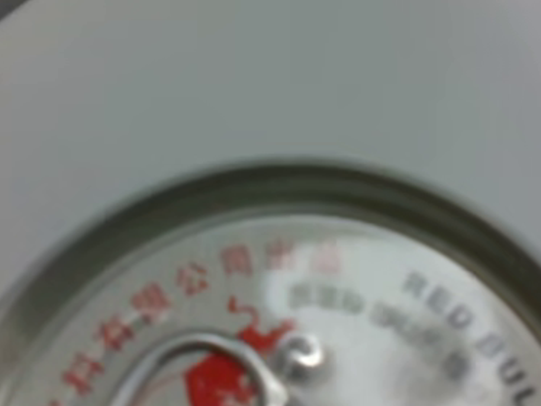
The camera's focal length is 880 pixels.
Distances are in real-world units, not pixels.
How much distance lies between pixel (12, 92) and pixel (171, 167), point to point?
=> 9.0 cm
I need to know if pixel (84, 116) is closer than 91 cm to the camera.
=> yes
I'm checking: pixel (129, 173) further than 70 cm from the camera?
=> no
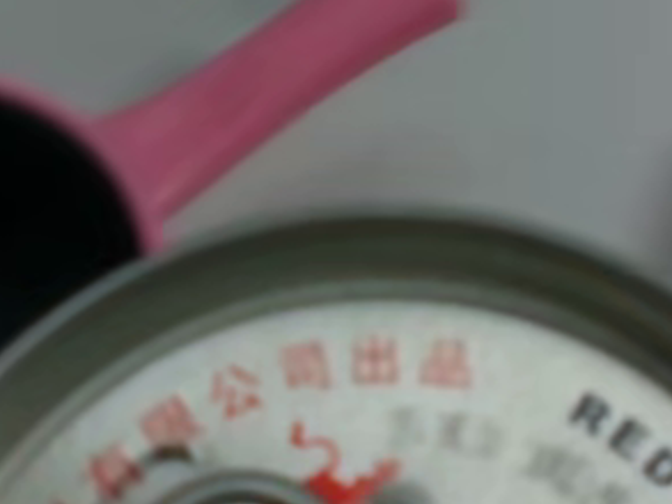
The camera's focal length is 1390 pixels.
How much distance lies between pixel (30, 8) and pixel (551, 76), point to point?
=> 13.2 cm
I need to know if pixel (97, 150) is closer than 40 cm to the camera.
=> yes
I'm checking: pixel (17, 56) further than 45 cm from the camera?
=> no
